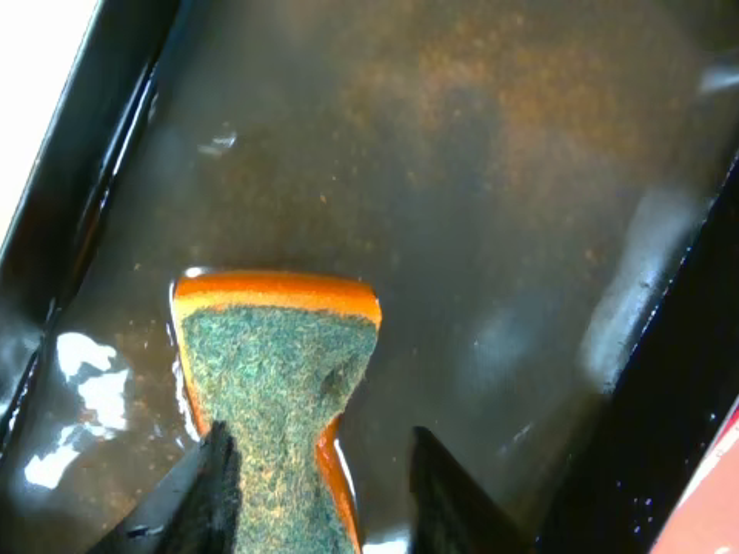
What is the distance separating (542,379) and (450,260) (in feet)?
0.178

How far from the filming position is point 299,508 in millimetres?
129

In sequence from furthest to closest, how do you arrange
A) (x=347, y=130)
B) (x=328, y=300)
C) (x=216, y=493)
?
1. (x=347, y=130)
2. (x=328, y=300)
3. (x=216, y=493)

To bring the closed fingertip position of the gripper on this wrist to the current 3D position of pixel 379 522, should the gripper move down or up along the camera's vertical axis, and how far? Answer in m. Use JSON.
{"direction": "down", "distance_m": 0.049}

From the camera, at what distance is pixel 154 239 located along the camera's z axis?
0.135 m

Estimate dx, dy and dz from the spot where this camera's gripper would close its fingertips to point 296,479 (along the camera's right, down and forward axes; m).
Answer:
(-0.009, 0.019, 0.033)

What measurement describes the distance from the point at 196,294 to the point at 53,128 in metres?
0.047

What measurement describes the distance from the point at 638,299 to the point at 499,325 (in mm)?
50

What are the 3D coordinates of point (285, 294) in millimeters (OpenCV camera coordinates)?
(-21, 4, 120)

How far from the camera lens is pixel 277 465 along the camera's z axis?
126 millimetres

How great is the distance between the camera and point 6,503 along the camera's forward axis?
0.449 feet

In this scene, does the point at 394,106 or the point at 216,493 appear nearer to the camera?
the point at 216,493

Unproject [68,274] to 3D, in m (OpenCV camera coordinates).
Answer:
(-0.082, -0.001, 0.129)

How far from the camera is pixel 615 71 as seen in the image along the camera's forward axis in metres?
0.160

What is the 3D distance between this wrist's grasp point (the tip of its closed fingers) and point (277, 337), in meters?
0.034

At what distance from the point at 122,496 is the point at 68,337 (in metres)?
0.052

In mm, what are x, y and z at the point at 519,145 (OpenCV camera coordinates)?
(45, -40, 157)

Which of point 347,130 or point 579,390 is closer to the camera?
point 347,130

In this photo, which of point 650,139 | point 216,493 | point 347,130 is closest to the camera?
point 216,493

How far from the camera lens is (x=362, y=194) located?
0.147 m

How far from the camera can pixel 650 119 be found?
166 millimetres

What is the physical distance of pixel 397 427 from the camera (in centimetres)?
16.5

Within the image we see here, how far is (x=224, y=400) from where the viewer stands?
0.121m

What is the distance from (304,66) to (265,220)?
1.72 inches

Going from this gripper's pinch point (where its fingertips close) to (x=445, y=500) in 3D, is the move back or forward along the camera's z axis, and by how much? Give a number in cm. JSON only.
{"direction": "back", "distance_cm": 2.8}

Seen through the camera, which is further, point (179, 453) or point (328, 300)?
point (179, 453)

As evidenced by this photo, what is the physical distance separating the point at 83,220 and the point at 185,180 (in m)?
0.029
